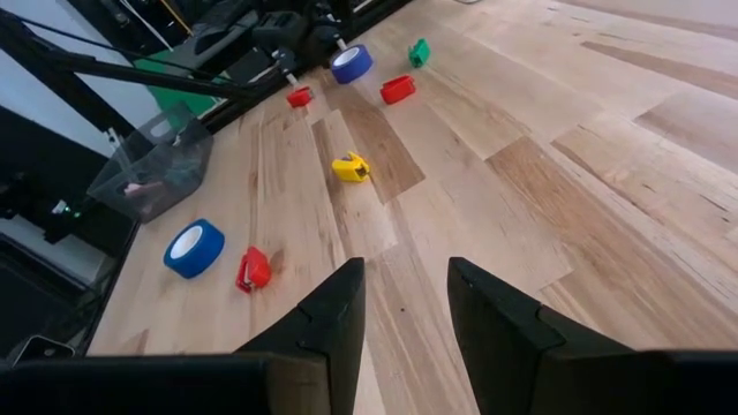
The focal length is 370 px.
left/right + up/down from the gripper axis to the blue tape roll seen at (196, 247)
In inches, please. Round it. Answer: left 8, down 5
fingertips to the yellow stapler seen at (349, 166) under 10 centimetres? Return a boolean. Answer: False
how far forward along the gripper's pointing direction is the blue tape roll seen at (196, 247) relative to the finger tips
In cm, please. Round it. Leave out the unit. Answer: 25
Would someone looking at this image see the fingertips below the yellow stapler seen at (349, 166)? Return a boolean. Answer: True
